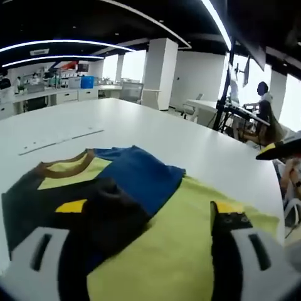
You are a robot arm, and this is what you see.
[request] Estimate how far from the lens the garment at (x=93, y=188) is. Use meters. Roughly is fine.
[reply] Around 0.18 meters.
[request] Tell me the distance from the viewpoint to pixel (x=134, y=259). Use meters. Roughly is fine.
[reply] 0.11 meters, roughly.
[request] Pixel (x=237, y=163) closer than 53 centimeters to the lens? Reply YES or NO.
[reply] YES
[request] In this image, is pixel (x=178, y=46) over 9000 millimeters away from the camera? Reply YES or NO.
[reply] NO
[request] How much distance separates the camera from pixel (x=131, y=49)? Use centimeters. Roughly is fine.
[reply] The depth is 477 centimeters.
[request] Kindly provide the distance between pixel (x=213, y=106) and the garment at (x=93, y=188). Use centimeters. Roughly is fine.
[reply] Roughly 234 centimeters.
